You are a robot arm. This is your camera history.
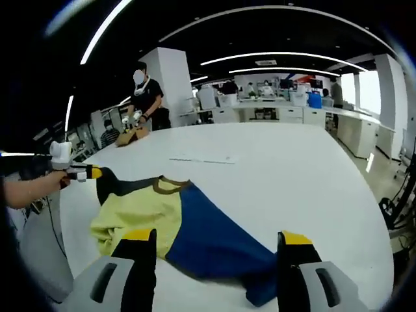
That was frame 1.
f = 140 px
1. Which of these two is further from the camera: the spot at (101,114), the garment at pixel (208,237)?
The spot at (101,114).
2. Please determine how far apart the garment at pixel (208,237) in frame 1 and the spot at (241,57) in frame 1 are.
~624 centimeters.
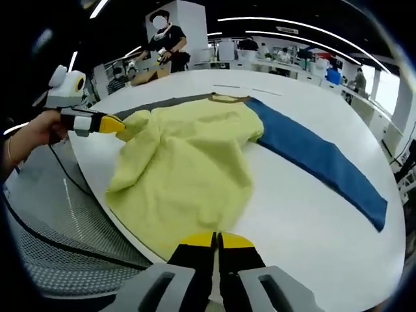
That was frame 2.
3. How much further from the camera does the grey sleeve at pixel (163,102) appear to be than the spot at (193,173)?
~26 centimeters.
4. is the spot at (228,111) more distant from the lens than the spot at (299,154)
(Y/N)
Y.
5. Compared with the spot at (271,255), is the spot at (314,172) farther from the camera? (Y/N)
Y.
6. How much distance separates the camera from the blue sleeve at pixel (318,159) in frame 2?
~18 centimeters.
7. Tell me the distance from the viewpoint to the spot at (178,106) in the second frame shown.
~35 centimeters.
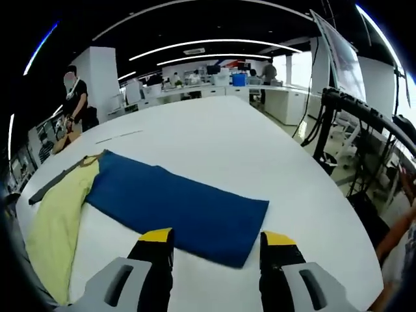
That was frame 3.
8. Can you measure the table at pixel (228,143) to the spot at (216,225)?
~20 centimeters.
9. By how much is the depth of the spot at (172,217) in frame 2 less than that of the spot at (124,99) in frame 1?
426 centimeters.
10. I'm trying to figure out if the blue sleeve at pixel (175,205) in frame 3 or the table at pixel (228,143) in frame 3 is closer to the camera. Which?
The blue sleeve.
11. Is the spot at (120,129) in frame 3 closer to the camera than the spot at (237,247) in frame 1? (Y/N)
N.
